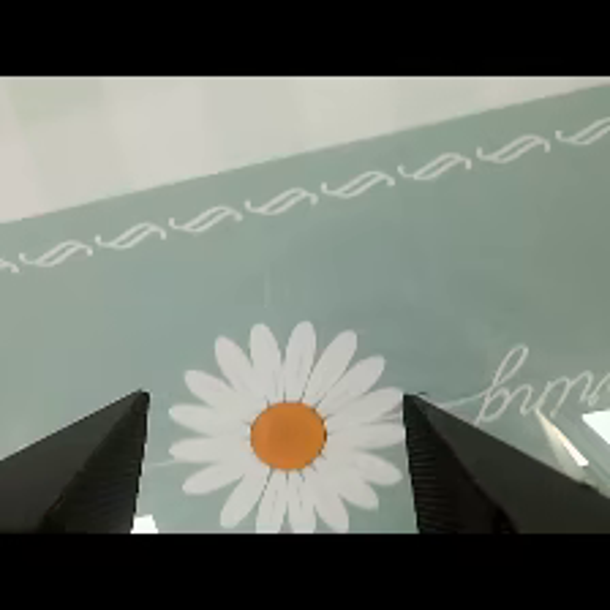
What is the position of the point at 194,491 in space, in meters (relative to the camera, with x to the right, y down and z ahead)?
(-0.046, 0.091, 0.336)

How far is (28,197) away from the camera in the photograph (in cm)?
29.0

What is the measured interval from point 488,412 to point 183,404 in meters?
0.153

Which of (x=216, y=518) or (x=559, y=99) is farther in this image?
(x=216, y=518)

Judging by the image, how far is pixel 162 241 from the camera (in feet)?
0.977

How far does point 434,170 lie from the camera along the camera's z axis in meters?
0.292

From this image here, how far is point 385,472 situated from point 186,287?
5.48 inches

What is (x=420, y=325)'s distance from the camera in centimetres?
31.4

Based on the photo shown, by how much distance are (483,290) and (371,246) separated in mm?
58

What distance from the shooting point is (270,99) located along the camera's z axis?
0.281m

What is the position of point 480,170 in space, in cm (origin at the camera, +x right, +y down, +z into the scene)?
(8.8, -6.5, 29.3)

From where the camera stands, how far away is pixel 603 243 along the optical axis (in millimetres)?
305

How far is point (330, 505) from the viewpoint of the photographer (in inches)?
13.45

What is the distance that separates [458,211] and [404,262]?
1.33 inches

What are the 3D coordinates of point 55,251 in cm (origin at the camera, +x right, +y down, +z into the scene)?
(-10.4, -2.9, 29.8)

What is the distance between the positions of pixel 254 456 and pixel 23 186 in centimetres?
16.8

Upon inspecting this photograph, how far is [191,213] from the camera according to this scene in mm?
295

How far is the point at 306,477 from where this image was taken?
336mm

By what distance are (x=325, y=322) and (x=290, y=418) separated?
0.052 meters
